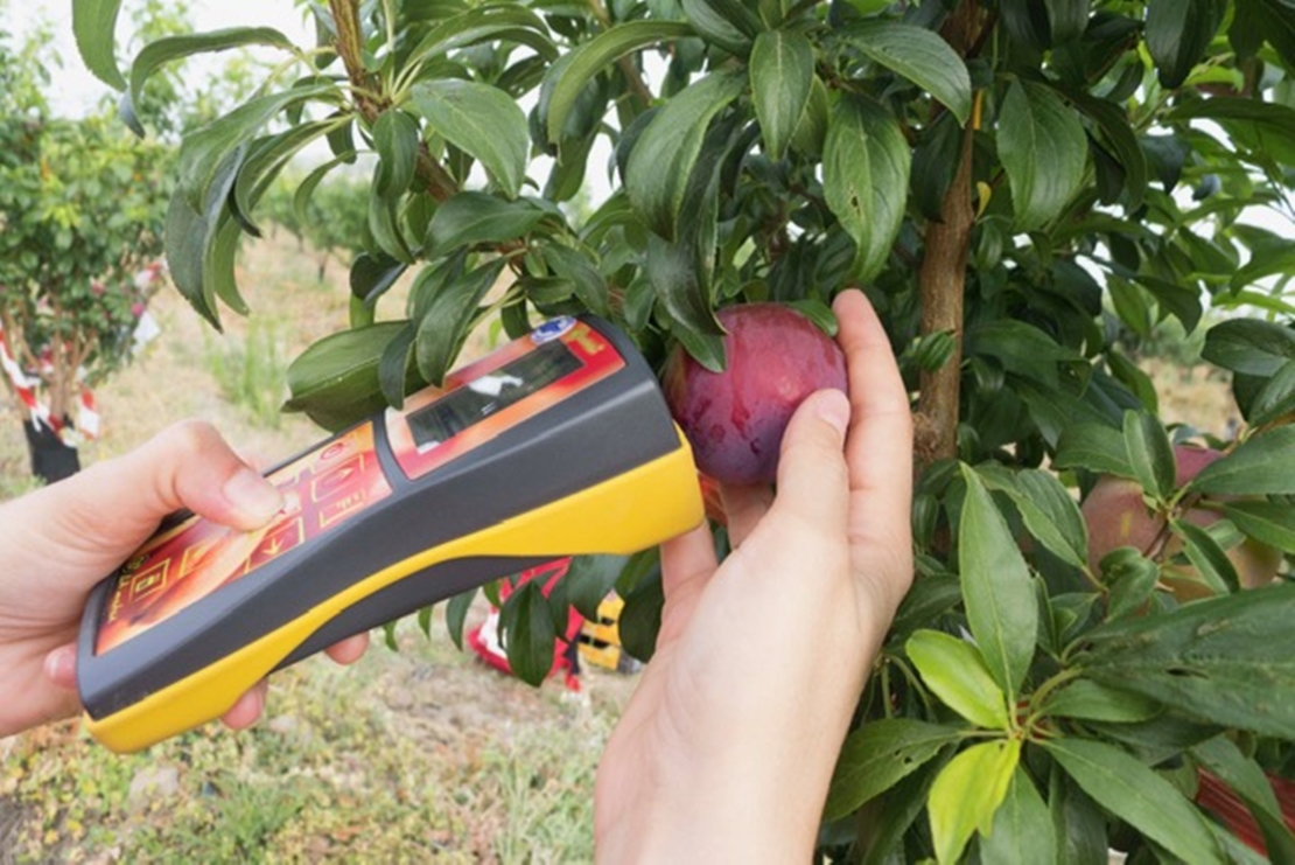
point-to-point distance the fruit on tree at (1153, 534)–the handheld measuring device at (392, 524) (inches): 10
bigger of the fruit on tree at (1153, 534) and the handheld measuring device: handheld measuring device
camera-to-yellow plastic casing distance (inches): 21
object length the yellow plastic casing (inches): 8
